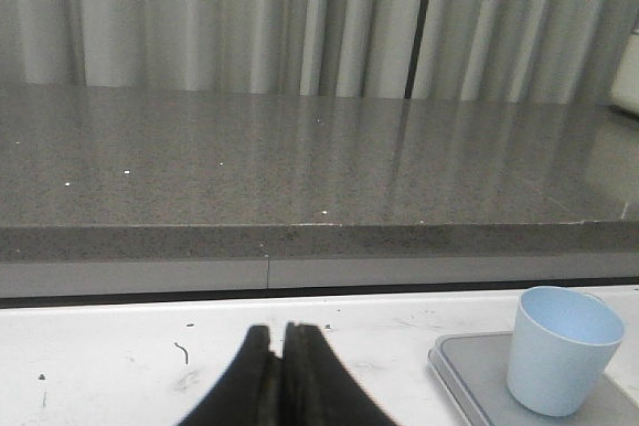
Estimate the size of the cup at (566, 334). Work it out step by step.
Actual size ≈ 10.0 cm
Opposite edges: (547, 414), (577, 292)
Size in pixels = sqrt((577 - 547)^2 + (414 - 292)^2) = 126 px
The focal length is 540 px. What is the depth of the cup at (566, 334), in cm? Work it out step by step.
Distance = focal length * actual size / size in pixels = 540 * 10.0 / 126 = 42.9 cm
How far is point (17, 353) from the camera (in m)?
0.509
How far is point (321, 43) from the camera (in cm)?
114.8
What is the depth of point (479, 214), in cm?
64.1
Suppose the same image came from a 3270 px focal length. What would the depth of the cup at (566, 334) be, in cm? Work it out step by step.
Distance = focal length * actual size / size in pixels = 3270 * 10.0 / 126 = 259.5 cm
